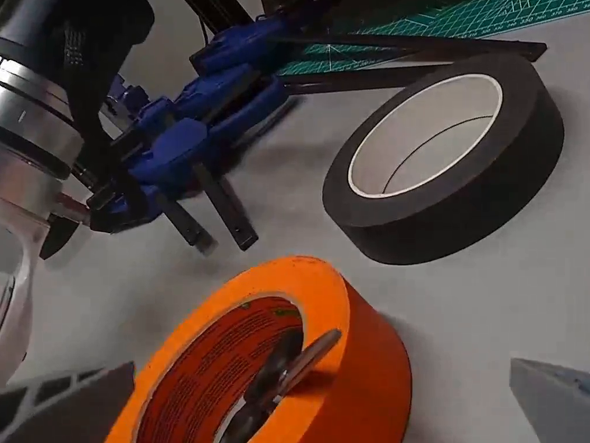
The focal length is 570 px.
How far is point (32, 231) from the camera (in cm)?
28.4
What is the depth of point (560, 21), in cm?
29.8
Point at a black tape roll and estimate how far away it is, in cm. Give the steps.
Location: (412, 218)
Endpoints: (339, 226), (551, 98)
Apparent size = sqrt((551 - 339)**2 + (226 - 98)**2) = 248 px
Actual size ~ 10.0 cm
Distance = focal length * actual size / apparent size = 570 * 10.0 / 248 = 23.0 cm
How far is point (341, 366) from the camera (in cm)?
16.2
